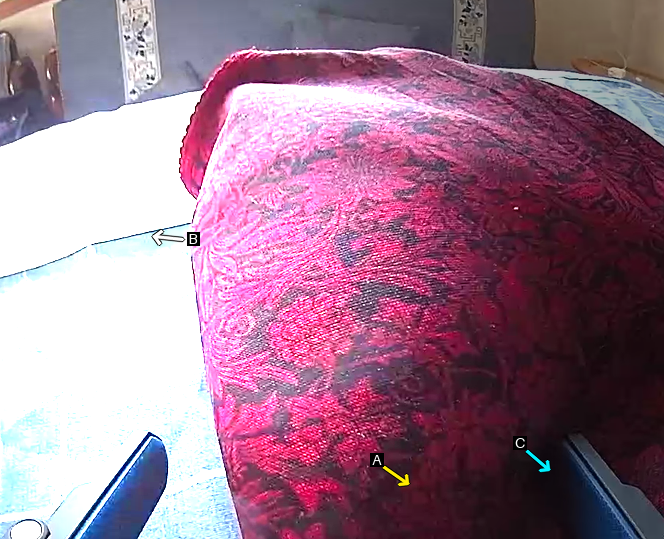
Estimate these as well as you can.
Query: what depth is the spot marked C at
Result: 0.098m.
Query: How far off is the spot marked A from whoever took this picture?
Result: 0.082m.
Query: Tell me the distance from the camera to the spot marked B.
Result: 0.255m.
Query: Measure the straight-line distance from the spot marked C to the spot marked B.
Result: 0.235m.
